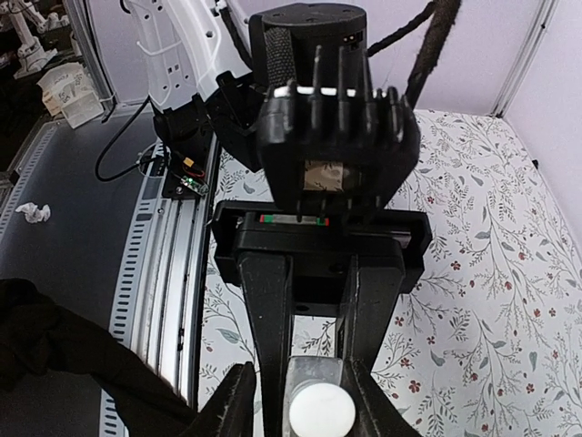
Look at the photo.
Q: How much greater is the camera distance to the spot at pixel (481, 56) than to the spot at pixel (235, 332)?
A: 20.7 centimetres behind.
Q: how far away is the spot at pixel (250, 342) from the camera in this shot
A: 37.3 centimetres.
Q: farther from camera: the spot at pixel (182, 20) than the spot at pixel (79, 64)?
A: No
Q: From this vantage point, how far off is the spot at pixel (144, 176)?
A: 52.6 centimetres.
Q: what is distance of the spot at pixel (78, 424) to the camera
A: 28.6 centimetres or so.
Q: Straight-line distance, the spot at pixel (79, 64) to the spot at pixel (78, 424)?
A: Around 81.8 centimetres, point to point.
